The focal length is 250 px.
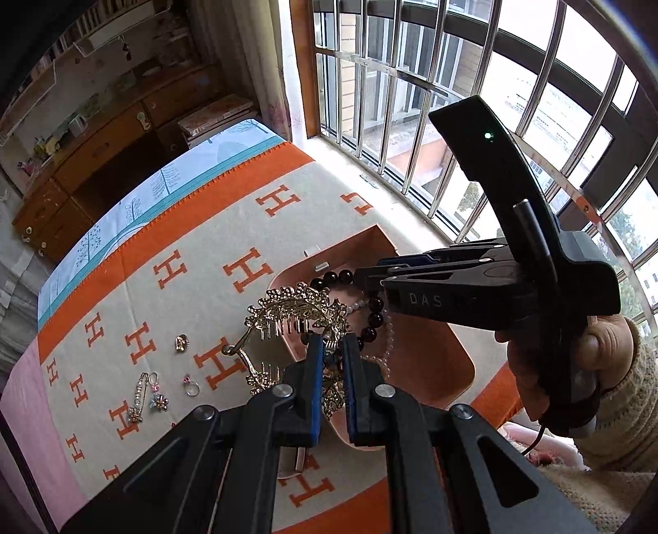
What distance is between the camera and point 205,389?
0.228 m

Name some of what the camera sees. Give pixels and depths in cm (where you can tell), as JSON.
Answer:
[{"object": "black bead bracelet", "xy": [370, 304]}, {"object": "clear ring", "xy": [190, 386]}, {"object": "pink box", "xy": [452, 361], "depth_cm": 20.8}, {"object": "H-patterned blanket", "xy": [198, 230], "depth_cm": 31.7}, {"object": "gold hair comb", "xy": [294, 314], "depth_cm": 15.0}, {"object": "small gold charm", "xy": [181, 342], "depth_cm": 24.6}]

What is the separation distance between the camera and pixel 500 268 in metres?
0.100

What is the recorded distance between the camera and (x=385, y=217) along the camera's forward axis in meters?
0.311

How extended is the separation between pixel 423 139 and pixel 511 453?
2.286 feet

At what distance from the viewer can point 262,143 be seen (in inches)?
15.62

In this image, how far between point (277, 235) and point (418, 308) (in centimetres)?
22.5

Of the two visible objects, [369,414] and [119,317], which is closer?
[369,414]

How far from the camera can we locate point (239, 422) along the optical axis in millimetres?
66

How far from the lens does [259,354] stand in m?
0.244

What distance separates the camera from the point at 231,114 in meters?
0.676

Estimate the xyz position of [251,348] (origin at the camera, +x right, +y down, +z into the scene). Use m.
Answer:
(-0.078, 0.072, 0.246)

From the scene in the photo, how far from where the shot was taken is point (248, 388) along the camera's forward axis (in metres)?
0.229

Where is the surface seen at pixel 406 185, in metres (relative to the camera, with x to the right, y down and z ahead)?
(0.250, -0.294, 0.732)

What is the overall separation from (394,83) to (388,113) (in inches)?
3.98

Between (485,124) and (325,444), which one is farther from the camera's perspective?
(325,444)

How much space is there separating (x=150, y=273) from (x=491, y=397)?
0.453m

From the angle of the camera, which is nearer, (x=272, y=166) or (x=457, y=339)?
(x=457, y=339)
